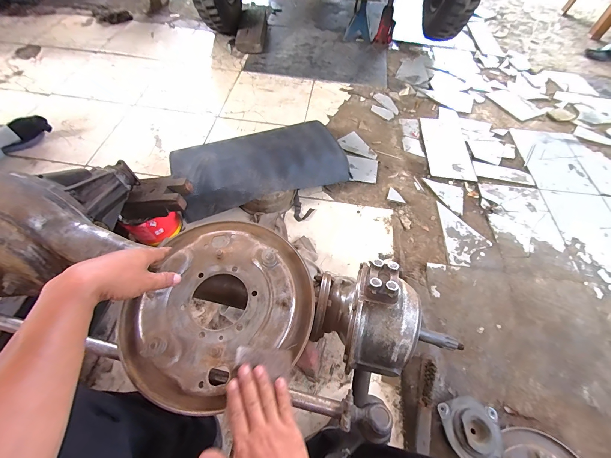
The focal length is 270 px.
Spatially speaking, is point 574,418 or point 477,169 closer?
point 574,418

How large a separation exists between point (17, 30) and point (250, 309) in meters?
2.159

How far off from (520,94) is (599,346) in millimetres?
1315

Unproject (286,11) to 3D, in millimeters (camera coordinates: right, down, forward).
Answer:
(-126, -1476, 1830)

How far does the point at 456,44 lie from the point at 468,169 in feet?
3.757

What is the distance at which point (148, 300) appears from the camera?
0.430 metres

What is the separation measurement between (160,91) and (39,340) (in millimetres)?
1377

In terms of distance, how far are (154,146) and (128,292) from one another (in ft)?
3.173

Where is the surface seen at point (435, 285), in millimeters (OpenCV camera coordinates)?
(406, 178, 843)

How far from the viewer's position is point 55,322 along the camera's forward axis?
270mm

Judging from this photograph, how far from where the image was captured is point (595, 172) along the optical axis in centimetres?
113.9

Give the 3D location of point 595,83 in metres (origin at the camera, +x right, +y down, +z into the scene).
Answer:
(1.646, -0.827, 1.530)

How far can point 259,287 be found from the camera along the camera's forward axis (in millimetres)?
454

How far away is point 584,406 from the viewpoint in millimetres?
686

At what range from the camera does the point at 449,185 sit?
108.6cm

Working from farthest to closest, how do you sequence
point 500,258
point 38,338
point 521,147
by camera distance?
point 521,147, point 500,258, point 38,338

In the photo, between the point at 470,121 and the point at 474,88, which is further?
the point at 474,88

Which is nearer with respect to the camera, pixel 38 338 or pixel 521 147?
pixel 38 338

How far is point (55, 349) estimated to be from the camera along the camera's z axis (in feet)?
0.870

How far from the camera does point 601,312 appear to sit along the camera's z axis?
82.6 cm

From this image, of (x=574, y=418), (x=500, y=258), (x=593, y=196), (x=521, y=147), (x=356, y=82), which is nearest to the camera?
(x=574, y=418)

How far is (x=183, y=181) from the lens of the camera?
2.439ft

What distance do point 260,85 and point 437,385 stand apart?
145.6 centimetres
